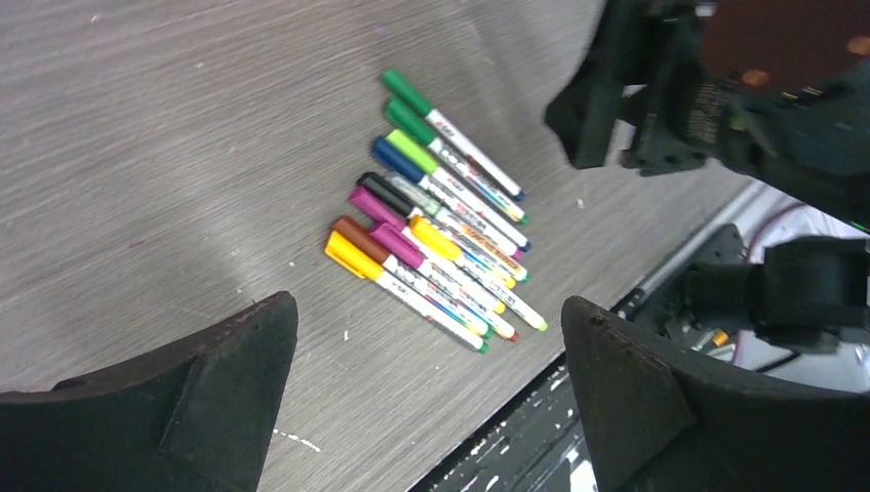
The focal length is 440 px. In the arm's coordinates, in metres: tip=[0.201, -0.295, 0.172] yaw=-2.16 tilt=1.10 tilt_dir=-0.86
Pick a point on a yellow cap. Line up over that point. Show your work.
Yellow cap: pixel (343, 251)
Going straight down, the gripper lands at: (322, 310)
Offset right in the image: about 0.009 m
Offset up in the image: about 0.037 m
Image right, in the arm's axes = (cos(yaw), sin(yaw)) = (cos(-2.16), sin(-2.16)) = (-0.556, -0.831)
Image up, in the arm's axes = (-sin(yaw), cos(yaw)) = (0.831, -0.556)
Move = offset right * image right + offset up * image up = 0.009 * (-0.556, -0.831) + 0.037 * (0.831, -0.556) = (0.026, -0.028) m
Goal = tip + move = (0.201, -0.295) + (0.026, -0.028) = (0.227, -0.323) m
Length of the move = sqrt(0.026^2 + (-0.028)^2) = 0.038 m
Lined up before the move (within 0.02 m)? 0.038 >= 0.02, so no
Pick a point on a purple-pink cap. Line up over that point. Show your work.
Purple-pink cap: pixel (385, 233)
Going straight down, the gripper lands at: (322, 310)
Offset right in the image: about 0.036 m
Offset up in the image: about 0.051 m
Image right, in the arm's axes = (cos(yaw), sin(yaw)) = (cos(-2.16), sin(-2.16)) = (-0.556, -0.831)
Image up, in the arm's axes = (-sin(yaw), cos(yaw)) = (0.831, -0.556)
Move = offset right * image right + offset up * image up = 0.036 * (-0.556, -0.831) + 0.051 * (0.831, -0.556) = (0.022, -0.058) m
Goal = tip + move = (0.201, -0.295) + (0.022, -0.058) = (0.223, -0.353) m
Length of the move = sqrt(0.022^2 + (-0.058)^2) = 0.062 m
Lined up before the move (within 0.02 m)? 0.062 >= 0.02, so no
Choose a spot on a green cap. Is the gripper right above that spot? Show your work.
Green cap: pixel (394, 79)
Going straight down, the gripper lands at: (322, 310)
Offset right in the image: about 0.040 m
Offset up in the image: about 0.160 m
Image right, in the arm's axes = (cos(yaw), sin(yaw)) = (cos(-2.16), sin(-2.16)) = (-0.556, -0.831)
Image up, in the arm's axes = (-sin(yaw), cos(yaw)) = (0.831, -0.556)
Move = offset right * image right + offset up * image up = 0.040 * (-0.556, -0.831) + 0.160 * (0.831, -0.556) = (0.111, -0.122) m
Goal = tip + move = (0.201, -0.295) + (0.111, -0.122) = (0.312, -0.417) m
Length of the move = sqrt(0.111^2 + (-0.122)^2) = 0.165 m
Lined up (within 0.02 m)? 0.165 >= 0.02, so no
